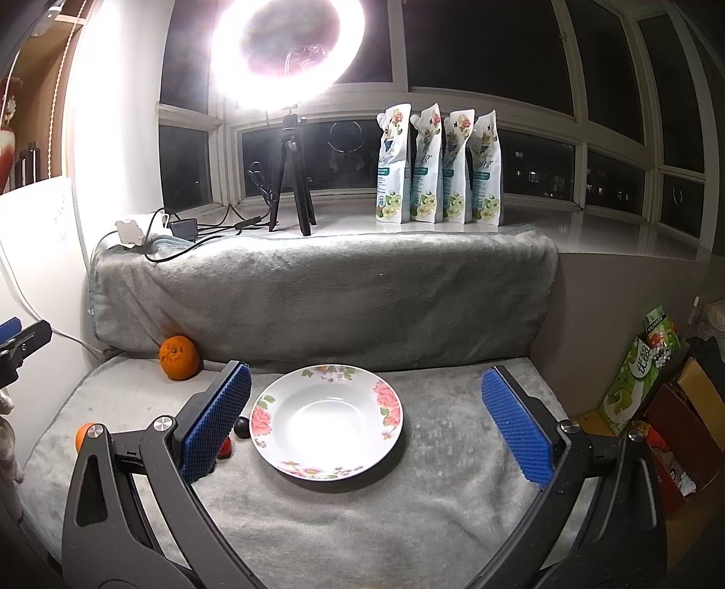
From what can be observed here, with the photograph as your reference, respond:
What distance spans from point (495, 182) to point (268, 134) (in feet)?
3.095

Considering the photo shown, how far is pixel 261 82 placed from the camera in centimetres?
34.9

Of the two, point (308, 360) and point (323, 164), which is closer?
point (308, 360)

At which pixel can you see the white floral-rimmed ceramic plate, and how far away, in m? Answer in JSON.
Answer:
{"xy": [327, 422], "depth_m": 0.315}

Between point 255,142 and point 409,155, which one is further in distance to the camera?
point 255,142

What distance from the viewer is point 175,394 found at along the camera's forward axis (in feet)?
1.119

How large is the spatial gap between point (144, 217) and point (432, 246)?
47.5 cm

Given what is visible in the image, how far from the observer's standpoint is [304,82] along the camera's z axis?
1.126 ft

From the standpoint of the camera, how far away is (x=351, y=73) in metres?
0.849

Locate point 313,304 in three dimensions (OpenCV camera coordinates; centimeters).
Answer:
(-6.5, 2.4, 35.9)

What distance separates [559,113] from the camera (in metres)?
0.858

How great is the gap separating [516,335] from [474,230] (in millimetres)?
187

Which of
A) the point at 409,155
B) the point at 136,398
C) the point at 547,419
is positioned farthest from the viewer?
the point at 409,155

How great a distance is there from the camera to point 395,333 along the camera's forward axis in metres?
0.386

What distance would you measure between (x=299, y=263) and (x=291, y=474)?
24.6 cm

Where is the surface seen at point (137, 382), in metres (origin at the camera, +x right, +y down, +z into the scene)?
(-0.396, 0.170, 0.346)

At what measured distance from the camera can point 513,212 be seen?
661 mm

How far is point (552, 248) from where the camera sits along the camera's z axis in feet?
1.110
